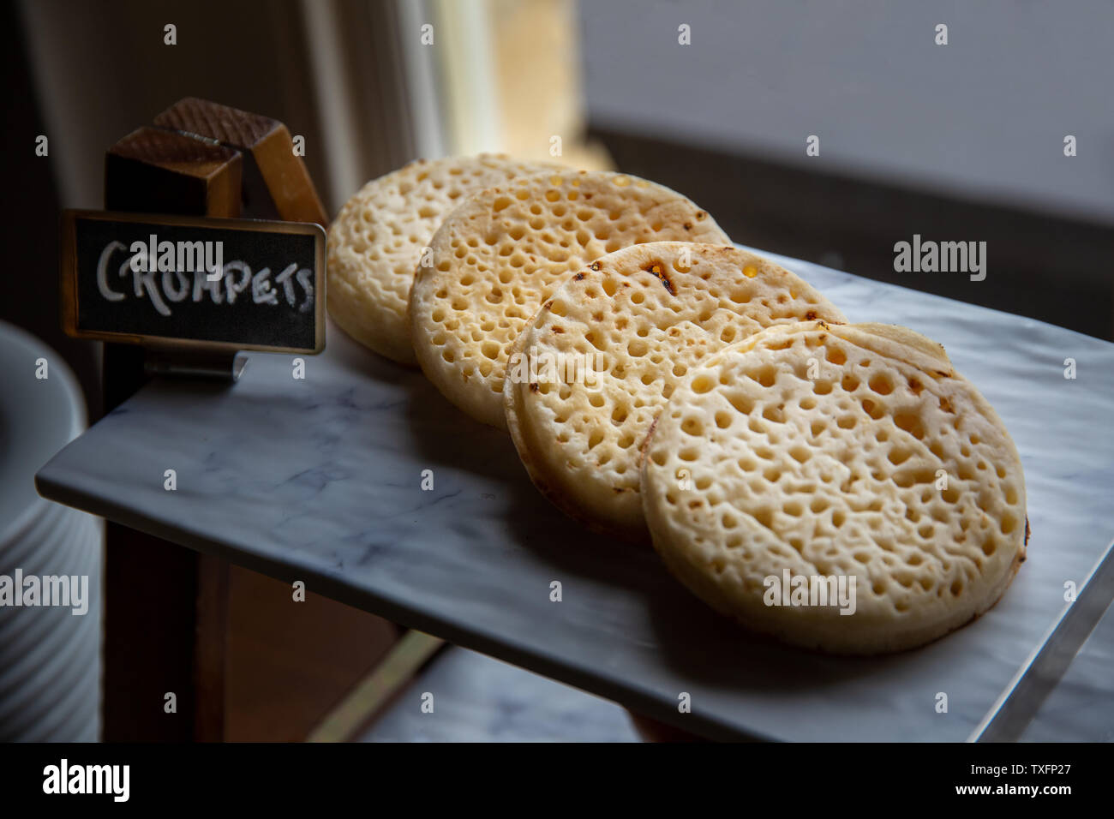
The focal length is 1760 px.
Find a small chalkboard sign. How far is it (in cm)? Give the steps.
Location: (193, 282)
Opposite edges: (62, 271), (322, 293)
Apparent size = √((322 − 62)² + (293 − 271)²) = 261 px
Actual size ≈ 7.6 cm
Depth = focal length × actual size / apparent size = 1760 × 7.6 / 261 = 51.2 cm
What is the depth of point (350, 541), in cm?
47.1
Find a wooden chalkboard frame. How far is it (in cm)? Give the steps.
Location: (200, 224)
Opposite edges: (60, 273), (323, 284)
Apparent size = √((323 − 60)² + (284 − 273)²) = 263 px
Actual size ≈ 7.7 cm
Depth = focal length × actual size / apparent size = 1760 × 7.7 / 263 = 51.5 cm
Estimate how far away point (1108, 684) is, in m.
0.440
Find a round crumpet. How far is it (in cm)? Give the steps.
Location: (835, 489)
Opposite edges: (649, 443), (1026, 536)
Apparent size = √((1026 − 649)² + (536 − 443)²) = 388 px
Actual size ≈ 9.7 cm
Depth = focal length × actual size / apparent size = 1760 × 9.7 / 388 = 44.0 cm
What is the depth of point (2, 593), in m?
0.593
